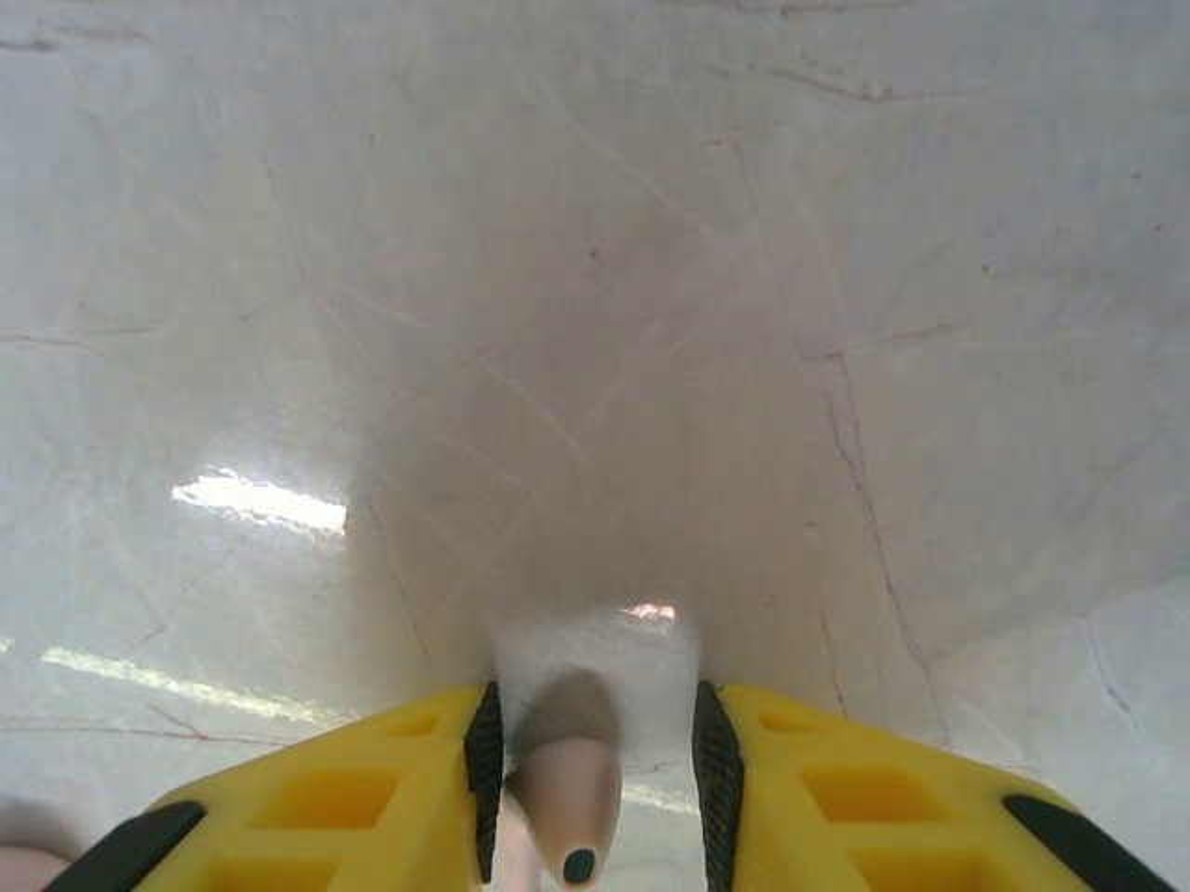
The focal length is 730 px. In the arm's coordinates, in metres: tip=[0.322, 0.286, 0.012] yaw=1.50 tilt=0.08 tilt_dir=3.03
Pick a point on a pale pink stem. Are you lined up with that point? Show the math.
Pale pink stem: at (566, 801)
Going straight down, the gripper lands at: (597, 723)
Gap right in the picture ≈ -0.005 m
Gap up in the picture ≈ -0.004 m
Picture right, in the arm's axes = (cos(yaw), sin(yaw)) = (cos(1.50), sin(1.50)) = (0.071, 0.997)
Picture up, in the arm's axes = (-sin(yaw), cos(yaw)) = (-0.997, 0.071)
Move = gap right × picture right + gap up × picture up = -0.005 × (0.071, 0.997) + (-0.004) × (-0.997, 0.071) = (0.004, -0.005) m
Target = tip + move = (0.322, 0.286) + (0.004, -0.005) = (0.326, 0.281) m
Distance to move = √(0.004² + (-0.005)²) = 0.006 m
Lined up (within 0.02 m)? 0.006 < 0.02, so yes
